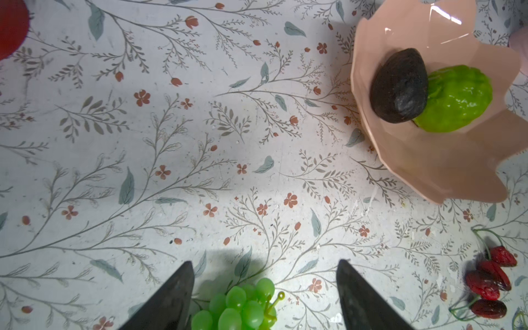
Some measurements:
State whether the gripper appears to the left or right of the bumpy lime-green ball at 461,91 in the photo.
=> left
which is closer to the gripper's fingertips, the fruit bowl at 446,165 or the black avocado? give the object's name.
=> the black avocado
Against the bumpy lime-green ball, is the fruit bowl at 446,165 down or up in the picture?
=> down
